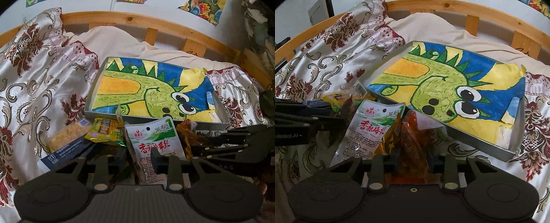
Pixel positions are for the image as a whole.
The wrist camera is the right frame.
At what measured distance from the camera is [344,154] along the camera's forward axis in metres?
0.18

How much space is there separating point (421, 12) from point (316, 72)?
0.48 meters

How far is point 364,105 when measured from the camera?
0.728 feet

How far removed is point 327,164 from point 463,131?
0.756 ft

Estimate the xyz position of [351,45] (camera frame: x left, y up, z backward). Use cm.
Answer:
(23.9, 27.9, -39.0)

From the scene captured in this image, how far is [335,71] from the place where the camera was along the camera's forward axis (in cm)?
28.9

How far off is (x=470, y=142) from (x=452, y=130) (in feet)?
0.11

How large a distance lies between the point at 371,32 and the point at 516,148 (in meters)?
0.55

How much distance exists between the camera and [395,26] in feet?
1.28

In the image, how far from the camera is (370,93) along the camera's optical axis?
9.98 inches

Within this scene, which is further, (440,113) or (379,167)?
(440,113)

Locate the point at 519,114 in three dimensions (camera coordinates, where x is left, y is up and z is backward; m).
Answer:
(-0.195, 0.007, -0.177)

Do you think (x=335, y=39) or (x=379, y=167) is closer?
(x=379, y=167)

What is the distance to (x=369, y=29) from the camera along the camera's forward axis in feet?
1.28

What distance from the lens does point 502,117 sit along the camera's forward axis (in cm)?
20.1

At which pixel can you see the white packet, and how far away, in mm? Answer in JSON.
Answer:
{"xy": [371, 130], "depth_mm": 199}

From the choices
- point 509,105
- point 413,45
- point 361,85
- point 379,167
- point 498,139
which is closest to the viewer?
point 379,167

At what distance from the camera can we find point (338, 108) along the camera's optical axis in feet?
0.62
